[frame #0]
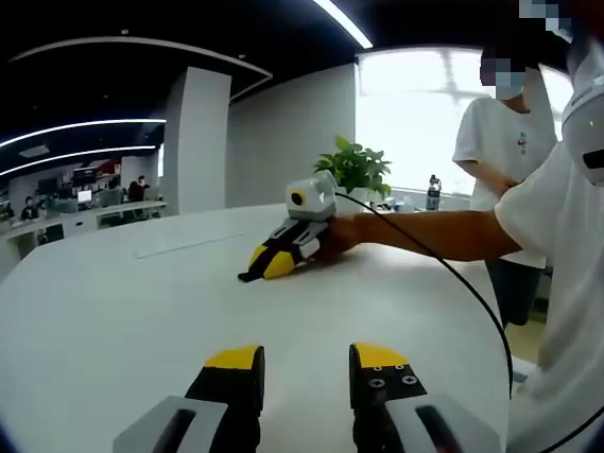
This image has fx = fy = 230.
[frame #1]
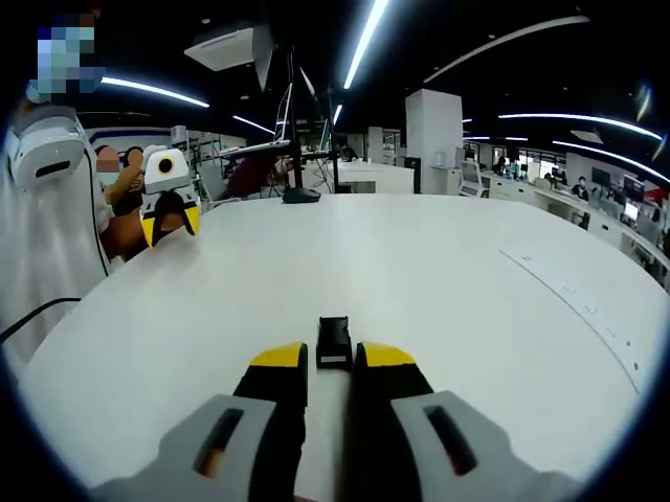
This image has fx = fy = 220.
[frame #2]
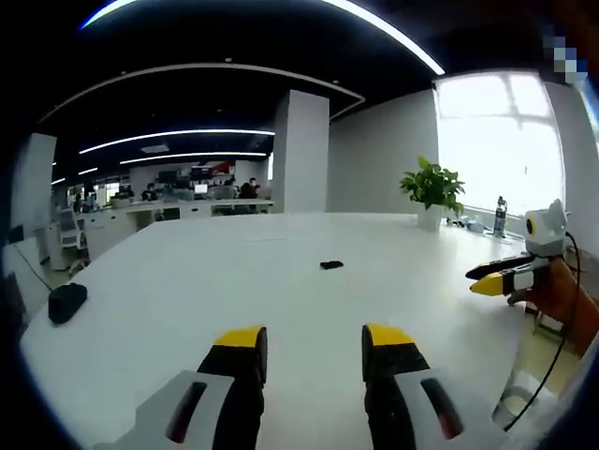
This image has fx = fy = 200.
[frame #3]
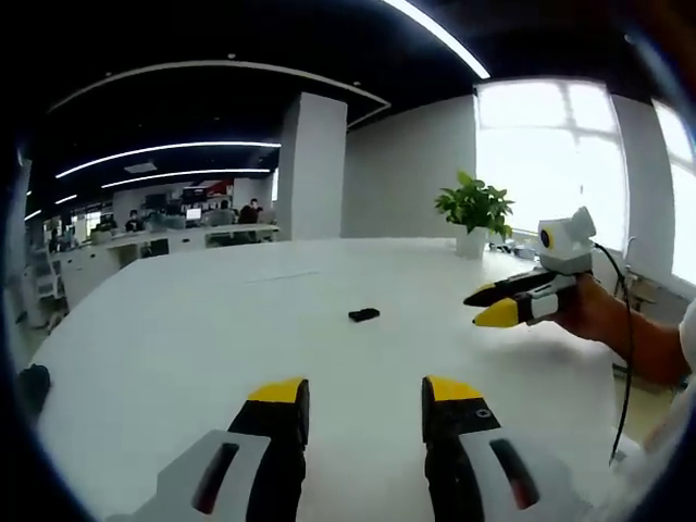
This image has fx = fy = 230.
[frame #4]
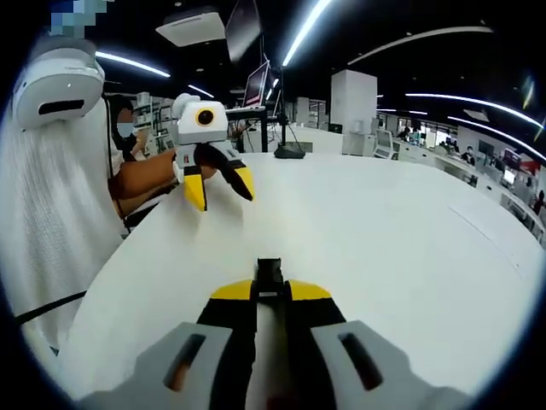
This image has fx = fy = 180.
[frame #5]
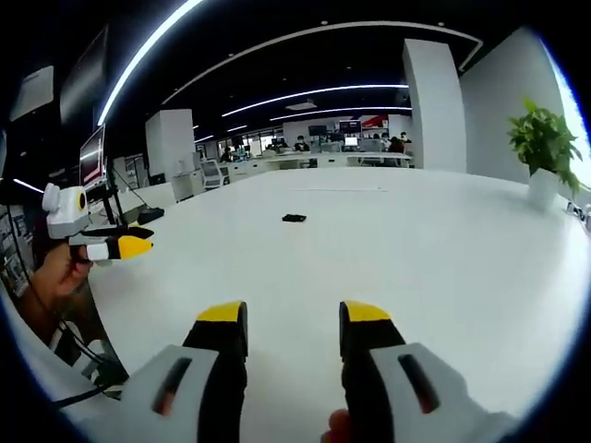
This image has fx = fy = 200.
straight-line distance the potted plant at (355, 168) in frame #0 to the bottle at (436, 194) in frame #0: 0.56 meters
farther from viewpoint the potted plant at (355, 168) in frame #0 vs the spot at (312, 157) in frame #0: the spot at (312, 157) in frame #0
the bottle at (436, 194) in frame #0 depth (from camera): 1.10 meters
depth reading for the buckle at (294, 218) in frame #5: 0.36 meters
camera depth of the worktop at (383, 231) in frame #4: 0.20 meters
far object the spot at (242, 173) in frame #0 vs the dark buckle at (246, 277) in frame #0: the spot at (242, 173) in frame #0
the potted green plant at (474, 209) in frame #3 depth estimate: 0.81 meters
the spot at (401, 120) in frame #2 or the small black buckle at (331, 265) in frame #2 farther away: the spot at (401, 120) in frame #2
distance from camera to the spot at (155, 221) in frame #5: 0.47 meters
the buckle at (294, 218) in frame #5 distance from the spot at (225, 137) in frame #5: 5.91 meters
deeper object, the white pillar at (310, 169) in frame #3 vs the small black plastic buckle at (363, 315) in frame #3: the white pillar
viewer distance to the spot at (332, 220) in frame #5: 0.34 meters
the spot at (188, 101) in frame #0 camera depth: 2.05 meters
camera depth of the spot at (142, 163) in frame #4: 0.32 meters
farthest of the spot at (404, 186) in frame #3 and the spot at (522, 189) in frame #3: the spot at (404, 186) in frame #3
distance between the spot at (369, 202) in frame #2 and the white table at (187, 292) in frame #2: 3.06 meters
